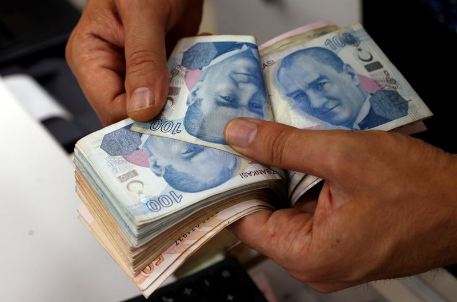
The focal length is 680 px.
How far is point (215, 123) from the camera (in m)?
0.384
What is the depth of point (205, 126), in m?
0.384
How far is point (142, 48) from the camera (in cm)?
39.0
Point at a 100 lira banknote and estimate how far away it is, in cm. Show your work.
Pixel: (210, 90)
Opposite edges: (165, 137), (255, 39)
Size in the image = √((255 − 165)² + (137 − 39)²) = 133 px
Physical size ≈ 7.8 cm
Distance = focal length × physical size ÷ size in the image = 680 × 7.8 ÷ 133 = 39.9 cm
